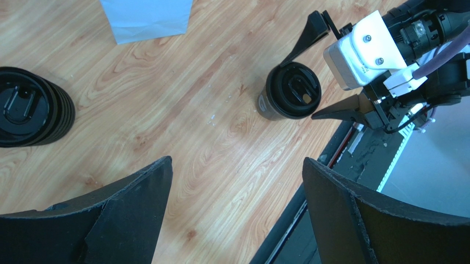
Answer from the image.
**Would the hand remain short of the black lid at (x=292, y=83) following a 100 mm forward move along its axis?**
yes

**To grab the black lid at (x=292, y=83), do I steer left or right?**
Right, I think.

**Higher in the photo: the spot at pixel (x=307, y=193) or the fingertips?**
In the photo, the fingertips appear higher than the spot at pixel (x=307, y=193).

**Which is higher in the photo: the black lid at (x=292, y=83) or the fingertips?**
In the photo, the black lid at (x=292, y=83) appears higher than the fingertips.

